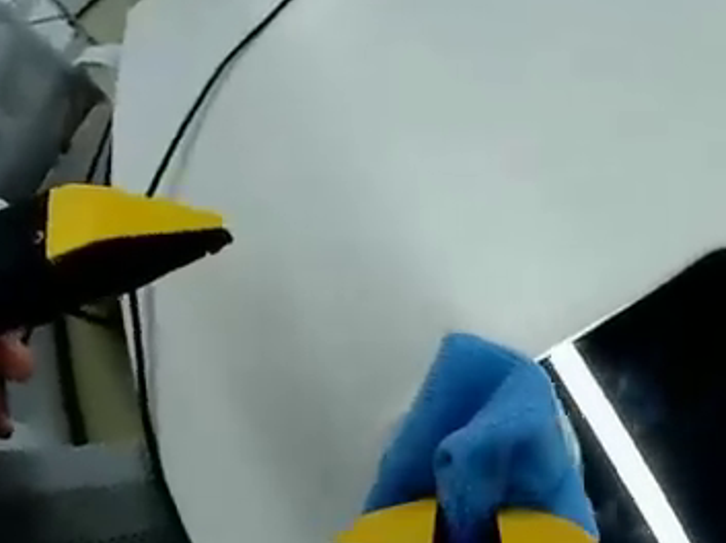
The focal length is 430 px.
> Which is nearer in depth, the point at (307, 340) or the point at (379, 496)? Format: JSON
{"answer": "point at (379, 496)"}
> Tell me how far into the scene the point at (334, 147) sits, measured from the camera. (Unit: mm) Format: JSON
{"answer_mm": 190}
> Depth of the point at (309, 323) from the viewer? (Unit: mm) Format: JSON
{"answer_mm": 164}
